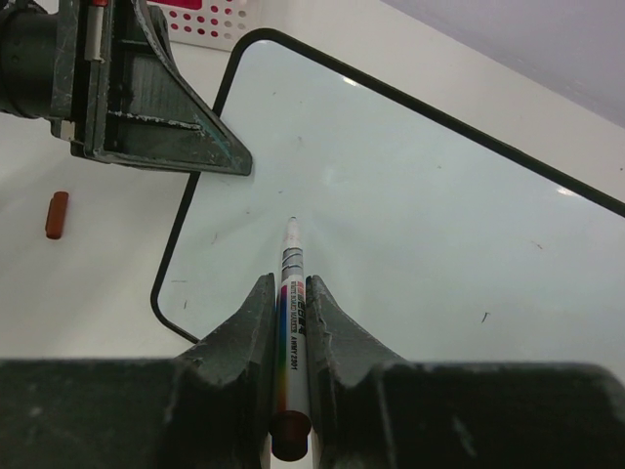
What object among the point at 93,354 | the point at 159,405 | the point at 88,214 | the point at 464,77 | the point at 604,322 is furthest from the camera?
the point at 464,77

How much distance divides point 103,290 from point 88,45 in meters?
0.192

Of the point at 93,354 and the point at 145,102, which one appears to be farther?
the point at 93,354

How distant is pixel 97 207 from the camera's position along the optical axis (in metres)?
0.359

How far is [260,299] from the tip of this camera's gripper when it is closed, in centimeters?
3.5

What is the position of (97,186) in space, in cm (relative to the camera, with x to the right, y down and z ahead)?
(-19.3, -4.3, 36.9)

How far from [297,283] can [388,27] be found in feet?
1.720

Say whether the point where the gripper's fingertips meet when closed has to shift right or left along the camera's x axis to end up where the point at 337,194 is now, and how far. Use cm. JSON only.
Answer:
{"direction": "right", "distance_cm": 2.1}

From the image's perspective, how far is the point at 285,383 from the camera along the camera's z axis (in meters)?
0.100

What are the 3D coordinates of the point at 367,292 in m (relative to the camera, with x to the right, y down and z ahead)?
(0.032, 0.034, 0.251)

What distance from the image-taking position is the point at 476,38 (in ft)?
1.926

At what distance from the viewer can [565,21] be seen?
0.525 metres

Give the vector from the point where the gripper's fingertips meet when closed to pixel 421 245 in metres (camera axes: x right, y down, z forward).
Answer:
(0.067, -0.011, 0.083)

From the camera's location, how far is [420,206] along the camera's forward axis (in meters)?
0.225

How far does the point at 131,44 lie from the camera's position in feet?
0.698

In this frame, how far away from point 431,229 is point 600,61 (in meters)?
0.479

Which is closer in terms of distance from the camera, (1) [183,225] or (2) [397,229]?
(2) [397,229]

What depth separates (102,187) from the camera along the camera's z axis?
0.369 m

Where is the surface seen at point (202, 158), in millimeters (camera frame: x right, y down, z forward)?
(-62, -43, 237)

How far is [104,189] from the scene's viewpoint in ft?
1.211

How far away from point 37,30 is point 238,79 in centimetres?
10.3

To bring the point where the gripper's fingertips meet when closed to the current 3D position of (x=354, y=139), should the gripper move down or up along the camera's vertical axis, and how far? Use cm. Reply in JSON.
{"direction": "up", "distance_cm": 6.8}

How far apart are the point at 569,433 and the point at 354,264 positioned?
0.707 feet

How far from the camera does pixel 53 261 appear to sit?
32.9 centimetres

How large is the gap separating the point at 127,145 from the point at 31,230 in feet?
0.588

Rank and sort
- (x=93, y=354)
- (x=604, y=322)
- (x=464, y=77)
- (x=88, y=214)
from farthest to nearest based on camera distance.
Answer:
(x=464, y=77) → (x=88, y=214) → (x=93, y=354) → (x=604, y=322)

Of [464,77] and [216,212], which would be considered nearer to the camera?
[216,212]
